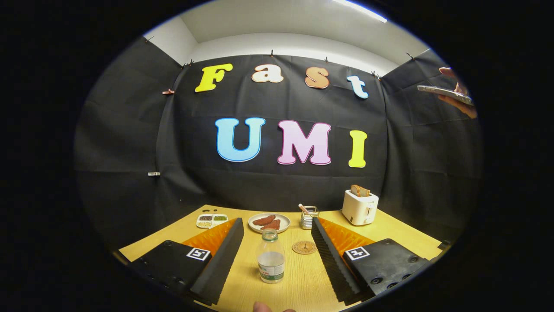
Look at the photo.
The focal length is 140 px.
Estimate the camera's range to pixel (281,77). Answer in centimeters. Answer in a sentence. The camera is separated from pixel (281,77) by 86.1 centimetres.
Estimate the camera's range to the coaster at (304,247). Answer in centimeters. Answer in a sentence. The camera is separated from the coaster at (304,247) by 42.3 centimetres.
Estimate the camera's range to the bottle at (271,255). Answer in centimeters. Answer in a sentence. The camera is separated from the bottle at (271,255) by 23.7 centimetres.
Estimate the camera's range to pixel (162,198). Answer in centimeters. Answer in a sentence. The camera is separated from pixel (162,198) by 73.1 centimetres.
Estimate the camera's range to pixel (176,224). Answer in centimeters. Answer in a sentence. The camera is separated from pixel (176,224) by 49.4 centimetres.
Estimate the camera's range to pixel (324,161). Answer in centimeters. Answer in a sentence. The camera is separated from pixel (324,161) by 87.4 centimetres.
